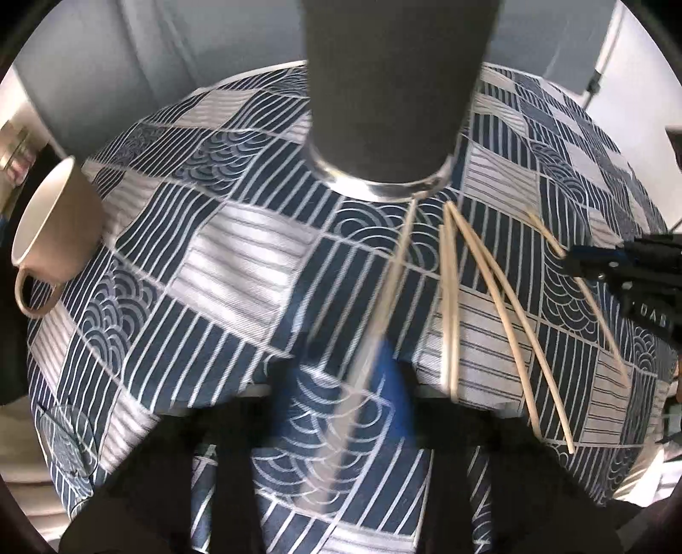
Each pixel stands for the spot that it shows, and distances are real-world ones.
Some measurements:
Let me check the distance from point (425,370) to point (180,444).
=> Approx. 114 mm
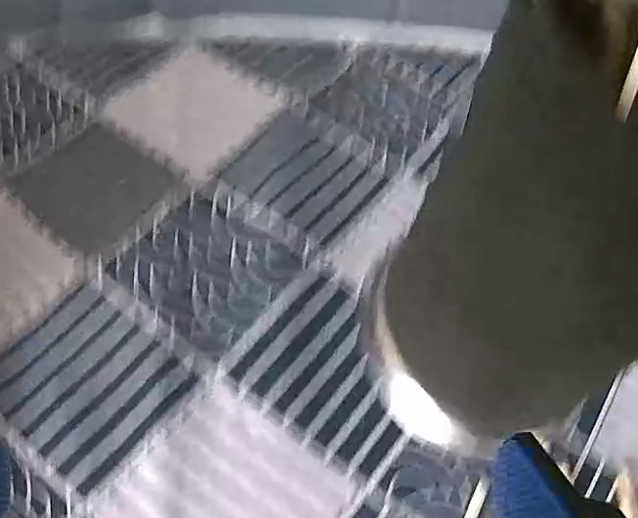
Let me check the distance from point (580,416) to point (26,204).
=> Approx. 283 mm
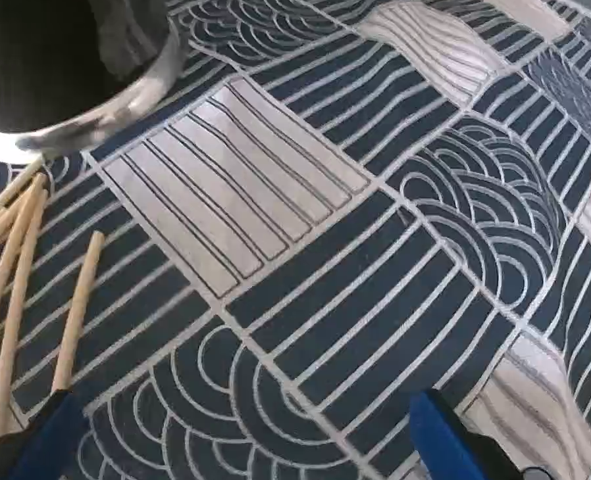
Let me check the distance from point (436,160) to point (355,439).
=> Approx. 112 mm
